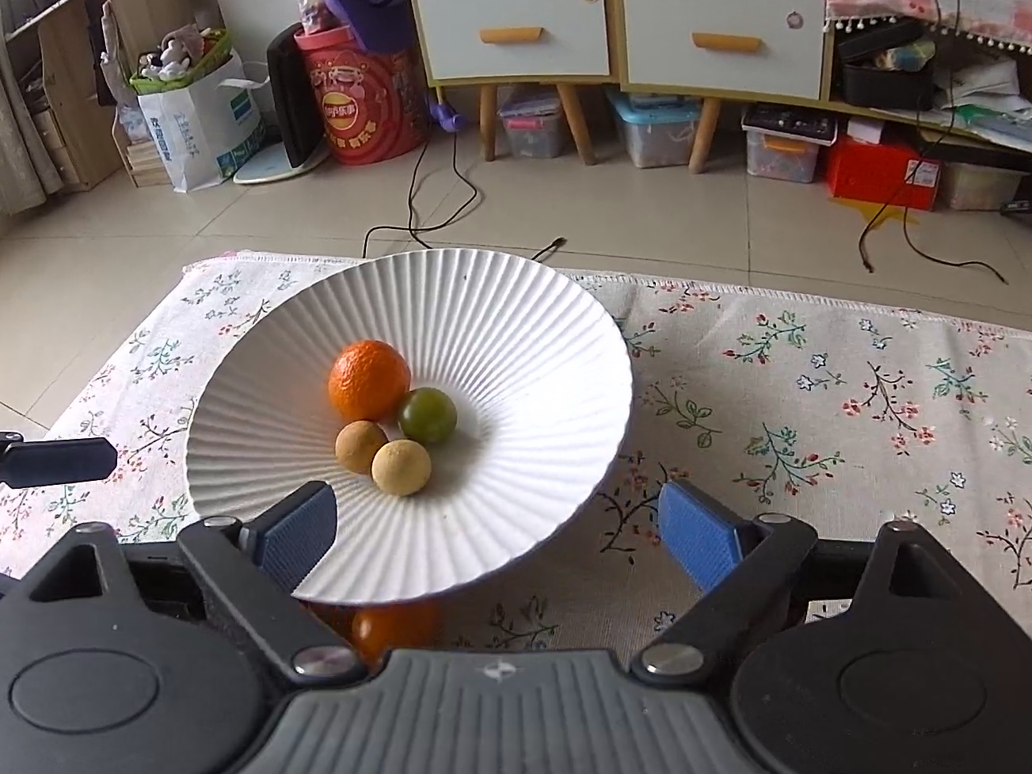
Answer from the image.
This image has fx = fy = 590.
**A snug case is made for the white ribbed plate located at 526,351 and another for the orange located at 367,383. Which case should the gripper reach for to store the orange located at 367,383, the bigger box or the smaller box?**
the smaller box

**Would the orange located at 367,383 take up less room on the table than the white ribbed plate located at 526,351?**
yes

